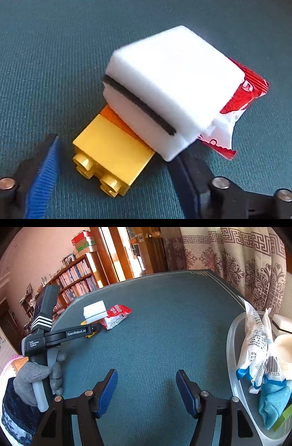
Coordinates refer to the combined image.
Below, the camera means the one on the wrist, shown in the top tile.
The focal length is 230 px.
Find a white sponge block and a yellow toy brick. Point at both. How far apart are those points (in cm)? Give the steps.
White sponge block: pixel (170, 89), depth ≈ 8.4 cm
Yellow toy brick: pixel (112, 158), depth ≈ 9.7 cm
Gap across the image ≈ 3.8 cm
Depth gap = 9.7 - 8.4 = 1.3 cm
Distance = √(gap across the image² + depth gap²) = √(3.8² + 1.3²) = 4.0 cm
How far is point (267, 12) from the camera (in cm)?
24.3
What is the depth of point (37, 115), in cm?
14.0
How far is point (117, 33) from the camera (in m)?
0.191
